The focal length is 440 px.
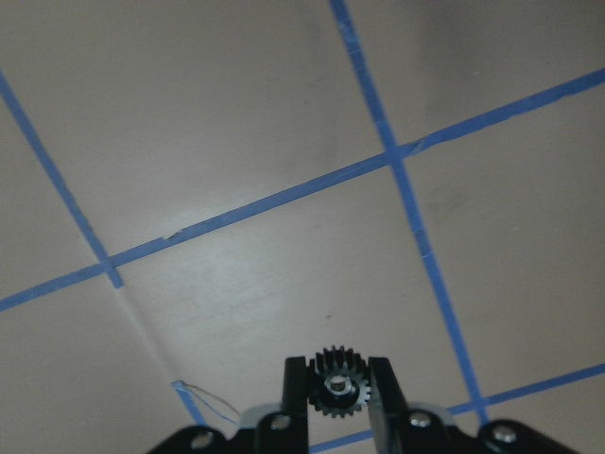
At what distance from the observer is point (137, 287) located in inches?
14.46

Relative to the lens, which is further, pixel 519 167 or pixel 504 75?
pixel 519 167

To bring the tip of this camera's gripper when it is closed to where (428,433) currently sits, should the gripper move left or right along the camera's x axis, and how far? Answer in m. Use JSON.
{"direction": "right", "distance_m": 0.019}

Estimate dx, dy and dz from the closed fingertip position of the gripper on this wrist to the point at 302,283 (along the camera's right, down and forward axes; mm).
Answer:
(-14, -12, 201)

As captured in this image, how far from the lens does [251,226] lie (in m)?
0.346

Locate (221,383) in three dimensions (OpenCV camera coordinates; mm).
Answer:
(-75, 142, 398)

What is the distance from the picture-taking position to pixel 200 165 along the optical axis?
1.084 feet

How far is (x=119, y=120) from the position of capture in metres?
0.321

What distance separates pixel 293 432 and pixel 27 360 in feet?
1.272

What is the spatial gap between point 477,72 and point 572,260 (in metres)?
0.167

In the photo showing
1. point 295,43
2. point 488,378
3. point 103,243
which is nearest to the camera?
point 295,43

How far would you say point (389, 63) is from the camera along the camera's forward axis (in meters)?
0.301

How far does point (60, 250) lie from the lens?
1.177 ft

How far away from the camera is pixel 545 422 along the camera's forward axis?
39.9 centimetres

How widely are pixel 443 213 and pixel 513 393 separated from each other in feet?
0.609

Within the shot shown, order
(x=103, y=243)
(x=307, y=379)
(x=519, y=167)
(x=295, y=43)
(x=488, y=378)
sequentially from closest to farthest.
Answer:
(x=307, y=379) < (x=295, y=43) < (x=519, y=167) < (x=103, y=243) < (x=488, y=378)

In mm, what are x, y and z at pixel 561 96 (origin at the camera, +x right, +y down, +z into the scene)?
(179, -90, 305)

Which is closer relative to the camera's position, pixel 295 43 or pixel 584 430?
pixel 295 43

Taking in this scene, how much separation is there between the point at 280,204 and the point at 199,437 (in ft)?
0.796

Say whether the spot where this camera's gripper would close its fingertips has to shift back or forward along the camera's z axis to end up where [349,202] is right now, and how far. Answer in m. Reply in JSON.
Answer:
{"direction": "forward", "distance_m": 0.176}

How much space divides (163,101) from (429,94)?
189 millimetres

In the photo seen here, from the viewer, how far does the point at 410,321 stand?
36.9 cm

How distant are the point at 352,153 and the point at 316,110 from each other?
0.041 m

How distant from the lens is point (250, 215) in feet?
1.124

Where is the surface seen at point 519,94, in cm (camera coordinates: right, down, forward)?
(14.9, -9.2, 30.5)

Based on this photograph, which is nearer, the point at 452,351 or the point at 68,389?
the point at 452,351

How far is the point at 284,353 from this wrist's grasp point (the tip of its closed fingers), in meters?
0.232
